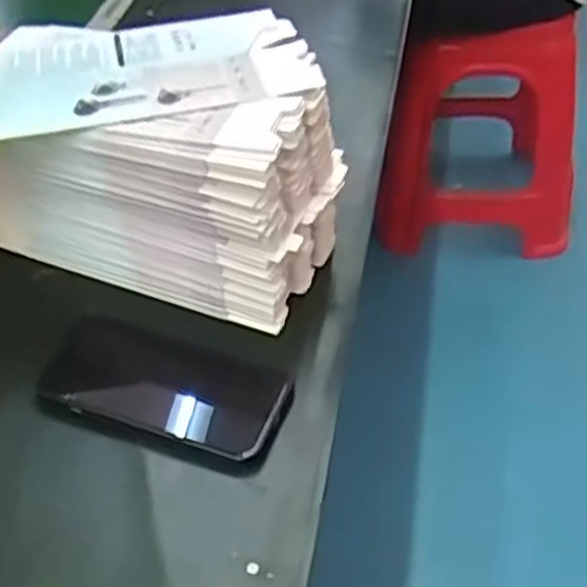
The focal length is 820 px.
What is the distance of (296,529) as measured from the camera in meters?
0.43

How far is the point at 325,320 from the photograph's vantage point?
556 millimetres

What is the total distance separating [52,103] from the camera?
0.49m

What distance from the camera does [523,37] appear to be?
1.37 m

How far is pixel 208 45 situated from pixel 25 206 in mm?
166

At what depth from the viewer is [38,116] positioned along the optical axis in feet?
1.59

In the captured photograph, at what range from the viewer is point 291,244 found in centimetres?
50.1

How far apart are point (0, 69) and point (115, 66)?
0.08 m

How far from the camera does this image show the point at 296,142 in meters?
0.48

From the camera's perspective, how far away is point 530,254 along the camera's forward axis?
1737mm

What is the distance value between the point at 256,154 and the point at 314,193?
9.3 centimetres

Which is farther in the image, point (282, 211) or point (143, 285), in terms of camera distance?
point (143, 285)

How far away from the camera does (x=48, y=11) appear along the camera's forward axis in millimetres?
1228

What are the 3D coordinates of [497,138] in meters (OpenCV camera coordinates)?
(0.475, -0.362, 1.953)

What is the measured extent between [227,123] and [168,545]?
0.24m

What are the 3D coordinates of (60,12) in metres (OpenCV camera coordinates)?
(-0.350, -0.423, 1.227)

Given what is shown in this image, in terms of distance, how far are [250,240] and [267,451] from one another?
125 millimetres

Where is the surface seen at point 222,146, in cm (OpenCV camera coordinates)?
(-4.0, -8.2, 46.1)

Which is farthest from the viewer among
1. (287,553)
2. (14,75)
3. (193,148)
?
(14,75)

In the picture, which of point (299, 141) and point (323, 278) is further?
point (323, 278)

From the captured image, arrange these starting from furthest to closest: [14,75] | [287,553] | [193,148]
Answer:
[14,75] → [193,148] → [287,553]

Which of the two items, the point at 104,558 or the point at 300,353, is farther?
the point at 300,353

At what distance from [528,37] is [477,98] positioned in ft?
1.46
